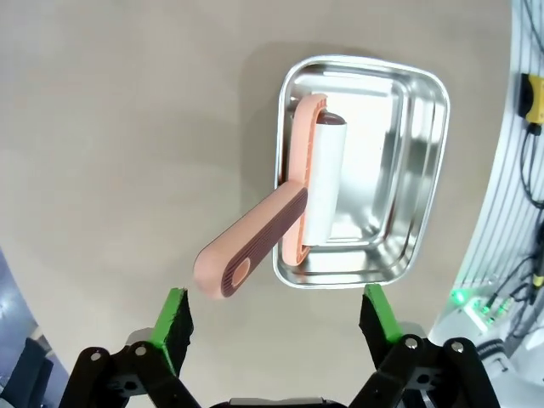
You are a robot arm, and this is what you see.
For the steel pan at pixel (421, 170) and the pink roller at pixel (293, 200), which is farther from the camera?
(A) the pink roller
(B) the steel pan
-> (B)
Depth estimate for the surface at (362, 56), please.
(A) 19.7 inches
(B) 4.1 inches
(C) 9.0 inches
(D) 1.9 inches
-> (C)
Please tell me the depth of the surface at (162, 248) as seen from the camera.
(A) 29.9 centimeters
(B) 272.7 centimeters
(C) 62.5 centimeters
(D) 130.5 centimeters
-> (A)
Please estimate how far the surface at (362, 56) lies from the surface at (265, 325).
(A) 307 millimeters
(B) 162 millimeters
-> (A)
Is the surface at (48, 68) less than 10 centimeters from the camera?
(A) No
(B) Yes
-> (A)
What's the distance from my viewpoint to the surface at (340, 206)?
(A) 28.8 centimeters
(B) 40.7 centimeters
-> (A)
